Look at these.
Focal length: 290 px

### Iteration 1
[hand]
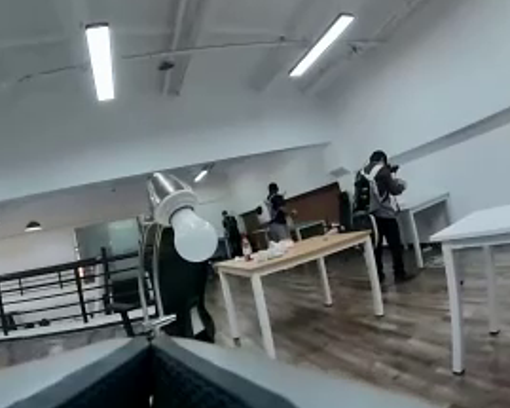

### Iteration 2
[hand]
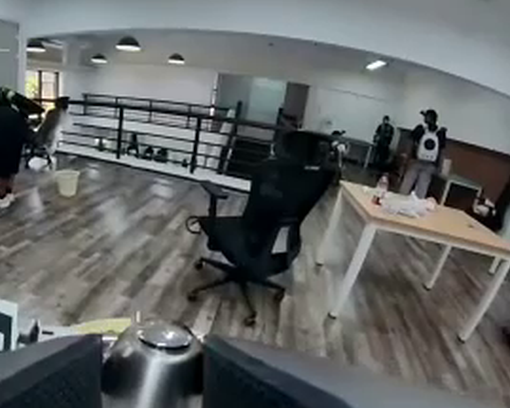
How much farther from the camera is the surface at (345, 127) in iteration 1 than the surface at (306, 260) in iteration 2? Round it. 2.5 metres
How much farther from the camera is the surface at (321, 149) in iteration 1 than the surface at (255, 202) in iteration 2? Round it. 4.4 metres
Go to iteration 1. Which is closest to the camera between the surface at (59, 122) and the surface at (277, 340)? the surface at (277, 340)
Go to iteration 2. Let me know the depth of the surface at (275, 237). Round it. 1.6 metres
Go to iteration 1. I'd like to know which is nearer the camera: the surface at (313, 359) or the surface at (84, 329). the surface at (313, 359)
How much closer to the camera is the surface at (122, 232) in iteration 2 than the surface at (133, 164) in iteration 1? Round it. 1.7 metres
